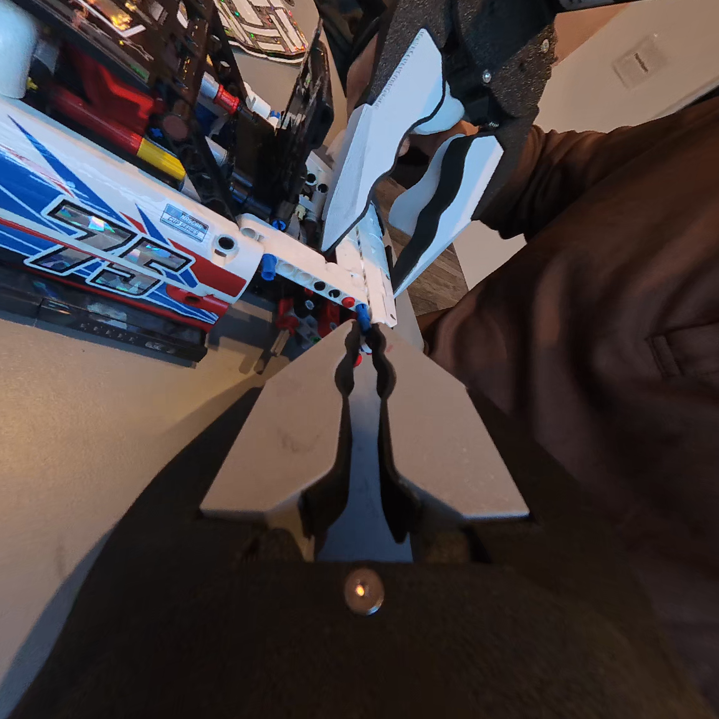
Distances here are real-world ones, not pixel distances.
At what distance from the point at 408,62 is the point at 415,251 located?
3.16 inches

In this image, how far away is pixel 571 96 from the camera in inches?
88.50

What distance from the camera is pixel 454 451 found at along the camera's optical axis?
0.08 meters

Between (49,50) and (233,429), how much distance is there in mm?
108

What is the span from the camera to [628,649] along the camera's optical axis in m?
0.05

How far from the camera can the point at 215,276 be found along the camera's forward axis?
0.382 feet

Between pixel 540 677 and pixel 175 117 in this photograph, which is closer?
pixel 540 677

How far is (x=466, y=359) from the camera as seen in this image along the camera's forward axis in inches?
10.66

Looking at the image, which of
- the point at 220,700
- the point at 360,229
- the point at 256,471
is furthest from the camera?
the point at 360,229

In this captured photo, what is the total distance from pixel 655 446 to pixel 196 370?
24.6cm

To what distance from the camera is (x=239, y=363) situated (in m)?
0.15

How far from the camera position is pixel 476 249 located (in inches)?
104.68

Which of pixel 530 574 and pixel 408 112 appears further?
pixel 408 112

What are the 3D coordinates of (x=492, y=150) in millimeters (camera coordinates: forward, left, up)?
(178, -71, 112)

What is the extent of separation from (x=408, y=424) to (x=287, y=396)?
0.03 metres

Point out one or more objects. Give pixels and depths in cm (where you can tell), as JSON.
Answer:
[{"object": "lego race car", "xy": [96, 233], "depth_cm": 9.7}, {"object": "brown shirt", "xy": [616, 346], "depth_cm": 21.7}, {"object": "small blue pin", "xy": [362, 312]}]

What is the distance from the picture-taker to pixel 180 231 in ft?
0.34

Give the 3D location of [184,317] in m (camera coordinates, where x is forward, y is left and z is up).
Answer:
(0.129, 0.067, 0.016)
